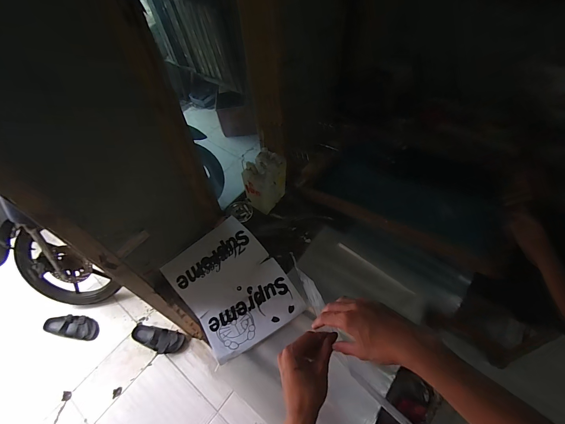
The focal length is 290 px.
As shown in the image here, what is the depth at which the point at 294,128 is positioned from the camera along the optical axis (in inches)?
47.11

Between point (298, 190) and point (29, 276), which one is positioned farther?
point (29, 276)

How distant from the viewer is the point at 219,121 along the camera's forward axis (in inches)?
90.11

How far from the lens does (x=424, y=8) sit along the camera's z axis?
126.0cm

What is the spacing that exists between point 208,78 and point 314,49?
3.718 ft

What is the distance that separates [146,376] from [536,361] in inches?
72.20

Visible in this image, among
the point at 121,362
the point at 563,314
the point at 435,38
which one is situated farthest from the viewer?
the point at 121,362

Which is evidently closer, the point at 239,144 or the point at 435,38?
the point at 435,38

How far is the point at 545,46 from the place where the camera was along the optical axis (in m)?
1.256

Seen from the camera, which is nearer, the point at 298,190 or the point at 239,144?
the point at 298,190

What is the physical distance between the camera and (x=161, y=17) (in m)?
1.902

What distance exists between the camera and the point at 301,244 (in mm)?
1035

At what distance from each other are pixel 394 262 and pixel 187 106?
2.262 meters

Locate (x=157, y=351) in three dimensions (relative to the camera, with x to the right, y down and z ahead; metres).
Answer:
(-0.630, 0.702, 1.482)

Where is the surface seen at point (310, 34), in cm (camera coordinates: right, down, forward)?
(10.8, -68.4, 113.0)

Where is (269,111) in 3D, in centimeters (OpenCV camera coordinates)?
(-4.9, -39.1, 114.2)

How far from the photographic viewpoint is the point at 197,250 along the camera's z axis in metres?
0.991

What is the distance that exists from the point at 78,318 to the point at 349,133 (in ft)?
5.562

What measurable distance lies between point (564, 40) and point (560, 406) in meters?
1.554

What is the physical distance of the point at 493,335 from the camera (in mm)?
1411

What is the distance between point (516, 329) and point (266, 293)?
1253 mm

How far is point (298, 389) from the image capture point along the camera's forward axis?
440 millimetres

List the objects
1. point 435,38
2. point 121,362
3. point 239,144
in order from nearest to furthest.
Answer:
point 435,38 → point 121,362 → point 239,144
